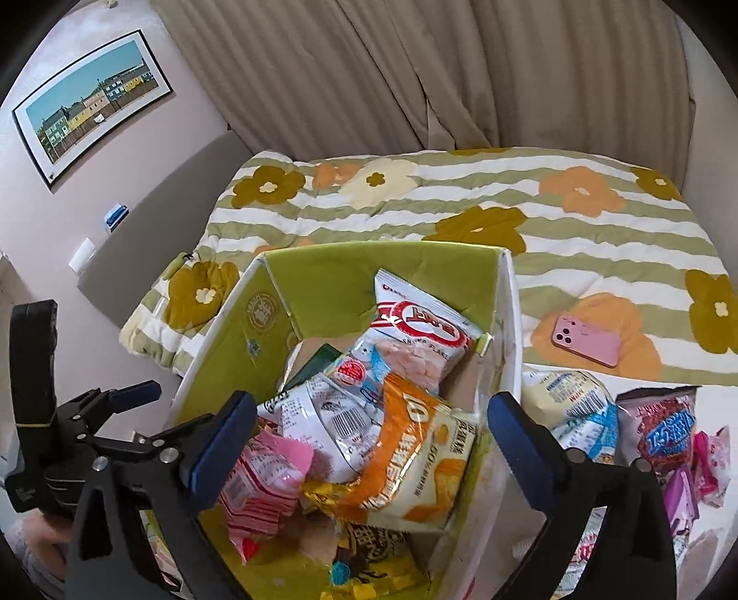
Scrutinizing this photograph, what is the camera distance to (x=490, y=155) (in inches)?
31.12

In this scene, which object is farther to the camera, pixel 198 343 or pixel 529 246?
pixel 198 343

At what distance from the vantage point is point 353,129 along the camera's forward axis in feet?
3.61

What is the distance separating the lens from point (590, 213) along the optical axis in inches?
21.43

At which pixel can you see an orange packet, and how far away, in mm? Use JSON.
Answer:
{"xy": [406, 453], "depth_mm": 166}

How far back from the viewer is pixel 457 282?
22.8 cm

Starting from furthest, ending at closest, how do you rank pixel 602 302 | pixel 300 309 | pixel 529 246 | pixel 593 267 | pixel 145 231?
pixel 145 231 → pixel 529 246 → pixel 593 267 → pixel 602 302 → pixel 300 309

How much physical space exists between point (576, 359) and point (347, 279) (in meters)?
0.42

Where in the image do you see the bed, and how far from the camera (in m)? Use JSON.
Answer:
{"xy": [576, 258], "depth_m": 0.492}

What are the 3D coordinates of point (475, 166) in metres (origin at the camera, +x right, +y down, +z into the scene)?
(0.350, -0.491, 0.795)

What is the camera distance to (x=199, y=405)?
0.714 feet

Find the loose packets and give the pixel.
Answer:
(659, 429)

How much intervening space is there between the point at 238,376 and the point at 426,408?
188 millimetres

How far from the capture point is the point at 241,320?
0.869ft

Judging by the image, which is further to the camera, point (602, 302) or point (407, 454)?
point (602, 302)

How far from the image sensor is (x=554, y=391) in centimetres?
16.2

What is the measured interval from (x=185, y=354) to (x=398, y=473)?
2.530 ft

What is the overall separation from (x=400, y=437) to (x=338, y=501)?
62mm

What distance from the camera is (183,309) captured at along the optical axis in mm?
711

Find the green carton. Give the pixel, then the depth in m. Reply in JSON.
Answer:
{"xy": [276, 318], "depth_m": 0.307}

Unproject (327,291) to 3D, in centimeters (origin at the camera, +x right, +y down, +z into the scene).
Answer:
(-4.4, -2.5, 28.9)
